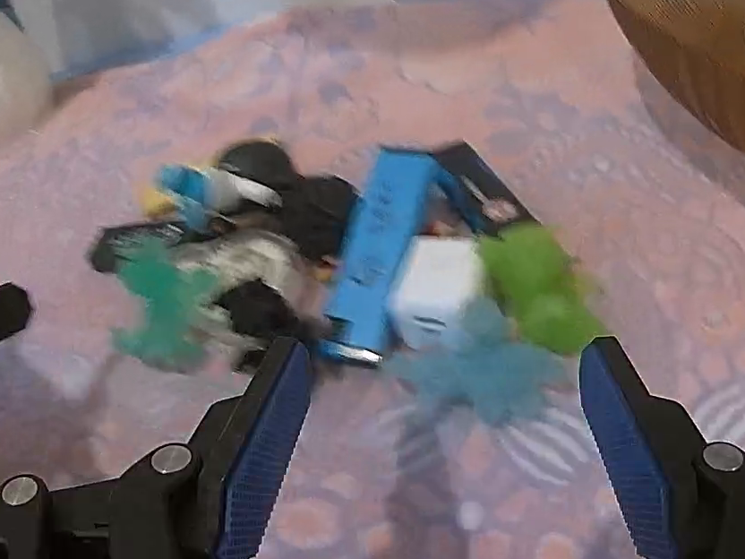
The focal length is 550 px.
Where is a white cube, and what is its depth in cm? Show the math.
Pixel: (435, 303)
Opposite edges: (436, 238), (436, 346)
Span in the image = 346 - 238 = 108 px
True span: about 3.5 cm
Distance = focal length * true span / span in the image = 550 * 3.5 / 108 = 17.8 cm
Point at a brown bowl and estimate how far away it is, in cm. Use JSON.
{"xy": [704, 74], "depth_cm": 15.9}
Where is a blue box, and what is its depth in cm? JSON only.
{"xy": [377, 258], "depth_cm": 18.8}
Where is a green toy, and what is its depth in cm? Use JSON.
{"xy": [538, 285], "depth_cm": 16.4}
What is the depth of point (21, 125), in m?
0.366
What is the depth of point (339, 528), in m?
0.139
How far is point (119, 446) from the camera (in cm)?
16.6
